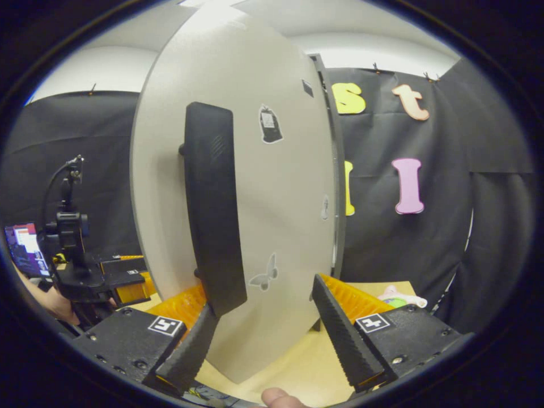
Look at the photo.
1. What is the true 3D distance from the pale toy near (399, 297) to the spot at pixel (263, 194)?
Roughly 62.1 cm in a straight line.
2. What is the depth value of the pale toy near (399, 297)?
Approximately 41.6 cm.
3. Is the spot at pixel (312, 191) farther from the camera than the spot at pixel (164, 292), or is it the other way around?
The more distant is the spot at pixel (312, 191).
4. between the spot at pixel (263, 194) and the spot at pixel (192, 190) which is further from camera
The spot at pixel (263, 194).
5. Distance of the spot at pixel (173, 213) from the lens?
Roughly 10.9 cm from the viewpoint.
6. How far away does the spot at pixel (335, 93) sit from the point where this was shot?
78.3 cm.
